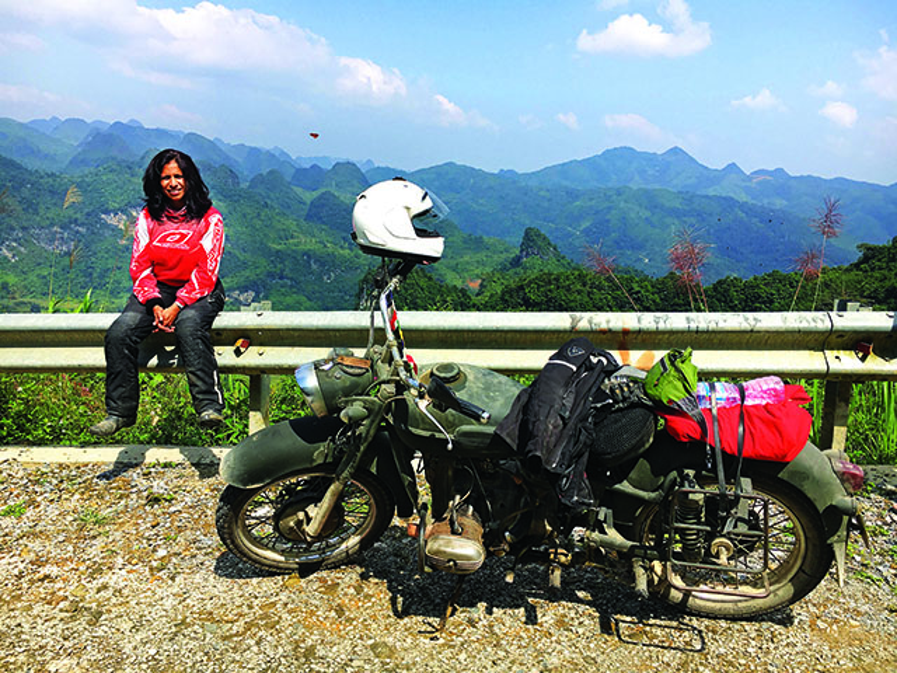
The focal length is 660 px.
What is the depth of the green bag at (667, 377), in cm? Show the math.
Endpoints: (671, 349), (670, 407)
Real size ≈ 22.0 cm
Size in pixels = sqrt((671 - 670)^2 + (407 - 349)^2) = 58 px
Distance = focal length * real size / size in pixels = 660 * 22.0 / 58 = 250.3 cm
